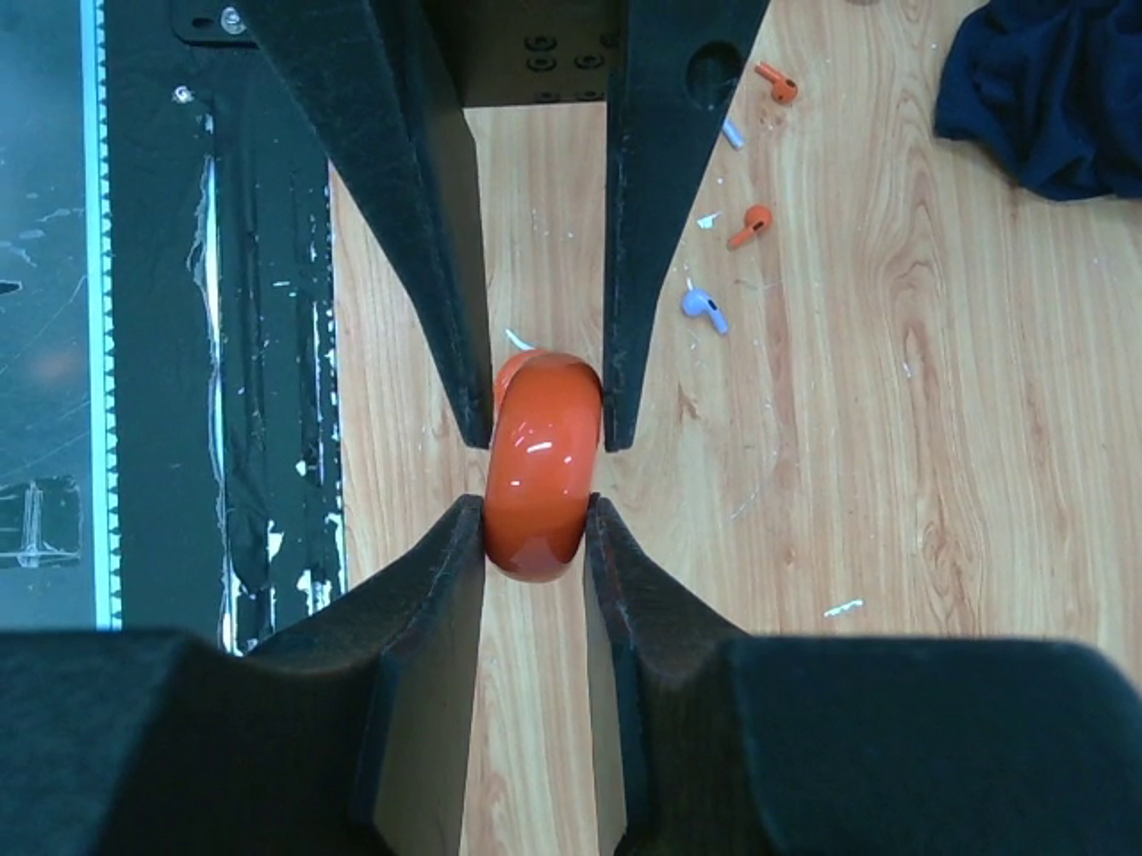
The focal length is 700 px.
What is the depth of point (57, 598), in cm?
36.2
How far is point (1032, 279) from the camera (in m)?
0.460
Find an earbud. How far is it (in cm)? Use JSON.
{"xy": [696, 302], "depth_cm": 41.6}
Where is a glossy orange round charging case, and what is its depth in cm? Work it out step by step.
Pixel: (548, 393)
Opposite edges: (532, 581), (552, 352)
Span in pixels = √((552 - 532)² + (581 - 352)²) = 230 px
Actual span ≈ 4.7 cm
Depth = focal length × actual span / span in pixels = 700 × 4.7 / 230 = 14.3 cm
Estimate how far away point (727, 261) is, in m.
0.431
